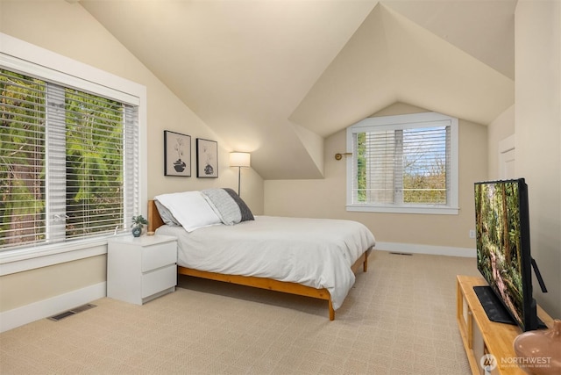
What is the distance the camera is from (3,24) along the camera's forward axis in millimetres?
2174

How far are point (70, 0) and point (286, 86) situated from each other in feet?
6.68

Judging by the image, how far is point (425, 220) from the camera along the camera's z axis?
4668mm

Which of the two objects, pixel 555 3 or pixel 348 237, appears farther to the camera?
pixel 348 237

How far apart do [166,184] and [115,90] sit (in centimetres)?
112

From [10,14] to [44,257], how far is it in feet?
5.91

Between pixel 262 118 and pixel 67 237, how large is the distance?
8.01 feet

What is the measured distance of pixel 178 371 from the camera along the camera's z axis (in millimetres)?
1696

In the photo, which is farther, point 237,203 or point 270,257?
point 237,203

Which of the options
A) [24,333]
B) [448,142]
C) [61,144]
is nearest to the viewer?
[24,333]

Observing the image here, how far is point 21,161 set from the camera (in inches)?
92.0

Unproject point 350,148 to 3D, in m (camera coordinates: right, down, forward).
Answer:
(1.16, -0.64, 5.13)

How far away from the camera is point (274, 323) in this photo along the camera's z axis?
2.28m

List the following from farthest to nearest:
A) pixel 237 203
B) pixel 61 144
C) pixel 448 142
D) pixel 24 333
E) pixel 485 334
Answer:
pixel 448 142
pixel 237 203
pixel 61 144
pixel 24 333
pixel 485 334

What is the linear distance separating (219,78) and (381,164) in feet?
9.65

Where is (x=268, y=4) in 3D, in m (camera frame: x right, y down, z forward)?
(-0.10, -1.47, 2.49)

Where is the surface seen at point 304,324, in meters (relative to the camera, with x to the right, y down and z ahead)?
(0.18, 1.01, 2.27)

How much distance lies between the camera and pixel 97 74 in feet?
9.23

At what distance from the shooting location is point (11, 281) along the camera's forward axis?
222 cm

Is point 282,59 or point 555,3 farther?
point 282,59

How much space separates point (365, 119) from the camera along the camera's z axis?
5.04 meters

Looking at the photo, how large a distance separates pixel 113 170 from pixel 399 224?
401 cm

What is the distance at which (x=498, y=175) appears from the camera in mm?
3838
